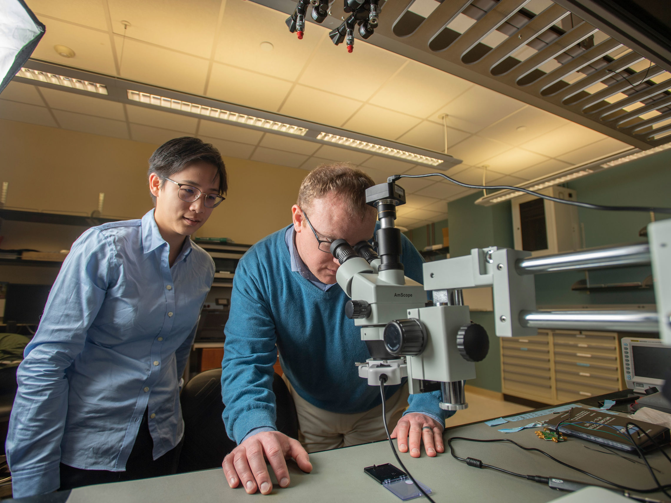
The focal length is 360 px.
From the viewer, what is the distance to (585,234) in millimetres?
4638

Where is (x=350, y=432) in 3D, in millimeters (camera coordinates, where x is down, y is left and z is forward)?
(608, -51, 1211)

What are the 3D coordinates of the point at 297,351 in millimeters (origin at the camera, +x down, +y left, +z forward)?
(315, 121, 1137)

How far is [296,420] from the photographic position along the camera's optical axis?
1.12 meters

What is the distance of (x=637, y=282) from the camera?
3.91 metres

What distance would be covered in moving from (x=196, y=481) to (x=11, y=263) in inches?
143

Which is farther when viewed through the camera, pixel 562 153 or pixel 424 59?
pixel 562 153

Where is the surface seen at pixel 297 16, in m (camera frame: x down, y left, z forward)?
(-0.85, 0.14, 1.31)

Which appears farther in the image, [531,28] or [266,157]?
[266,157]

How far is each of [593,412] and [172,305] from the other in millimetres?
1296

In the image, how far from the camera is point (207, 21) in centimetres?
238

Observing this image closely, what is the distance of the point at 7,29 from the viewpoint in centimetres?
67

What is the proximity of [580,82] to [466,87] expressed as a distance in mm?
2408

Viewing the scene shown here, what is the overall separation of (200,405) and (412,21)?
1.20 m

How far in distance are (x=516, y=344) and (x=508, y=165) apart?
7.40ft

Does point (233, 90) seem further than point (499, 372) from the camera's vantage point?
No

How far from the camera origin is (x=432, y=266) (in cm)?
68

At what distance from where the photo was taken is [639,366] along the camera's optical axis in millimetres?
1429

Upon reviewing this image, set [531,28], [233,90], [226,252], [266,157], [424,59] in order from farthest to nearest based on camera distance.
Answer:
[266,157] → [226,252] → [233,90] → [424,59] → [531,28]

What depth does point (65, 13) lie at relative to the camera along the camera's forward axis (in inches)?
92.6

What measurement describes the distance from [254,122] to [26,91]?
2141mm

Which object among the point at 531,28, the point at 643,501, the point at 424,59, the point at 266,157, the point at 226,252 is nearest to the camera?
the point at 643,501

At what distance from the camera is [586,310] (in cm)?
46
